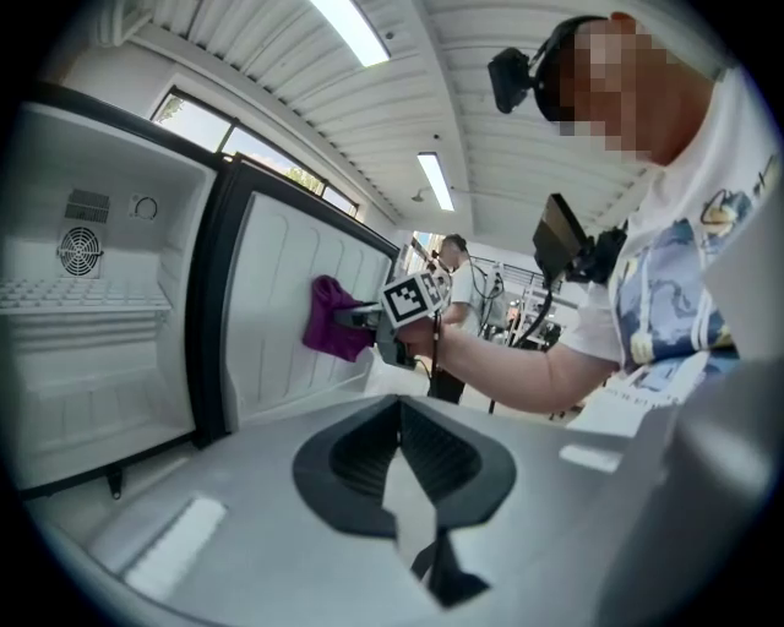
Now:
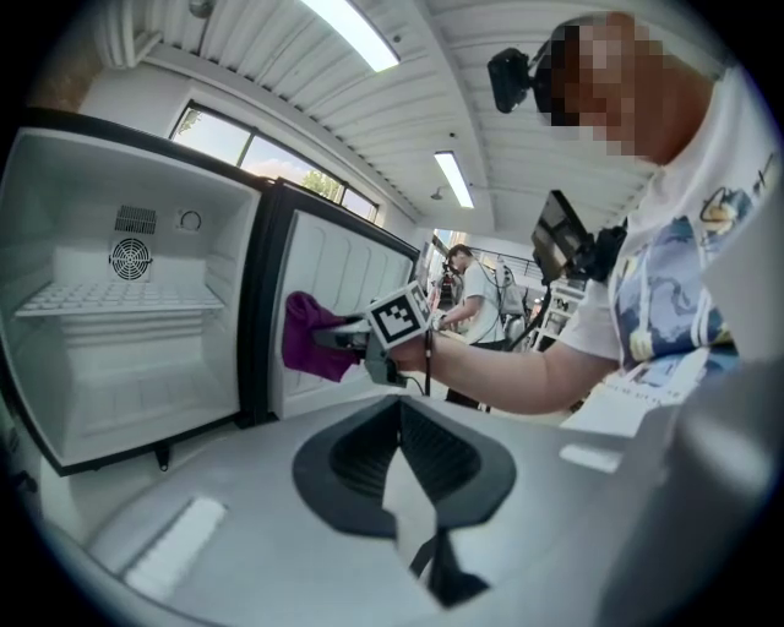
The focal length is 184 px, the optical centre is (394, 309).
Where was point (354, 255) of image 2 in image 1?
[324, 249]
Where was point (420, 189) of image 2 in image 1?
[401, 190]
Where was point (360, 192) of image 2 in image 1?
[340, 191]
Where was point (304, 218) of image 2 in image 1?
[263, 202]
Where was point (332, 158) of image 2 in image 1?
[313, 154]
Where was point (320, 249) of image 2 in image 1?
[282, 240]
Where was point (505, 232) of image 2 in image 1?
[484, 236]
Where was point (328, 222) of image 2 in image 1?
[294, 209]
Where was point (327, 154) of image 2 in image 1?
[309, 150]
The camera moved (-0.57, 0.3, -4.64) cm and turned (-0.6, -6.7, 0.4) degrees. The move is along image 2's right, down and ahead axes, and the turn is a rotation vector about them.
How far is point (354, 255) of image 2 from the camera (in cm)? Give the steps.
Match in image 1: (324, 249)
Lens distortion: small
With the camera's turn undone = (324, 249) rotated by (0.6, 6.7, -0.4) degrees = (347, 249)
Parallax in x = 347 - 354 = -7 px, too small to triangulate
Depth by eye ≈ 35.2 cm
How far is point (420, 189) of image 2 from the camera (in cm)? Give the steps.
Match in image 1: (401, 190)
Lens distortion: too large to triangulate
Depth by eye ≈ 289.9 cm
